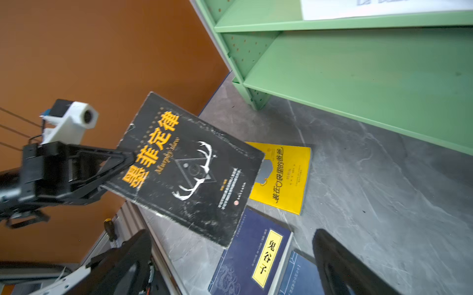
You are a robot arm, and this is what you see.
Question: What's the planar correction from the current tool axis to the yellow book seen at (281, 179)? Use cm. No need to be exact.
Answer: 12 right; 16 down

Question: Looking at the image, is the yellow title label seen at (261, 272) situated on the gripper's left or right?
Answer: right

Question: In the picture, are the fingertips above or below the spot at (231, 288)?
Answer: above

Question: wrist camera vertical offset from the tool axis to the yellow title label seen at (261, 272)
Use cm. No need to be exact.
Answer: 27 down

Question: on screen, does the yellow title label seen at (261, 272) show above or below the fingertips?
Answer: below

